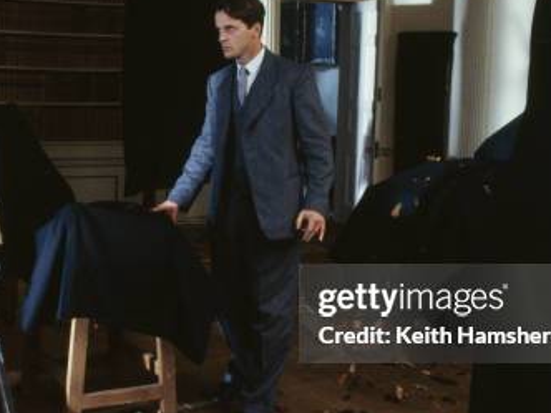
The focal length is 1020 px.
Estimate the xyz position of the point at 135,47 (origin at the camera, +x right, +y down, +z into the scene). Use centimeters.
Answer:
(-78, -89, 562)

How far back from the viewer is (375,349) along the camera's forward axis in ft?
17.2

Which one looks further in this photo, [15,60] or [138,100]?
[15,60]

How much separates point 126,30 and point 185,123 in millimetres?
612

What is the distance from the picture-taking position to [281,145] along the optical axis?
12.8ft

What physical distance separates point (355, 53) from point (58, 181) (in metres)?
6.37

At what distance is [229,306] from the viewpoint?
4037mm

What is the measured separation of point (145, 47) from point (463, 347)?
236 centimetres

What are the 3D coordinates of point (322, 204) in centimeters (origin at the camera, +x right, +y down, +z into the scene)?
(18, -1, 387)

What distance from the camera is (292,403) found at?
4.42 metres

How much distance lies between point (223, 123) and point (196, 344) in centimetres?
88

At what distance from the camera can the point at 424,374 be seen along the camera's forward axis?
16.4ft

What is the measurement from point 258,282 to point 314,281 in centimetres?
220

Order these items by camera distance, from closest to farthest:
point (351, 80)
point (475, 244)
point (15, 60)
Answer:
point (475, 244) < point (15, 60) < point (351, 80)

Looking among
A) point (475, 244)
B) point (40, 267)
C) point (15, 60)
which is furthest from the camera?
point (15, 60)

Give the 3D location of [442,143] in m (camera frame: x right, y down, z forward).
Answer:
(1.66, -0.63, 10.27)

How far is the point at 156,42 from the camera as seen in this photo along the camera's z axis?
5653 millimetres

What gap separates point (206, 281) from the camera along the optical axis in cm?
403

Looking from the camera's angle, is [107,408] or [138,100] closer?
[107,408]

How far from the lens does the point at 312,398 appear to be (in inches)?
177

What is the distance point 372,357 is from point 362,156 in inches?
213

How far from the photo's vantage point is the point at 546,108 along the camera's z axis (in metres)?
2.23

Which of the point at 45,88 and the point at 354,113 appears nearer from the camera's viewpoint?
the point at 45,88
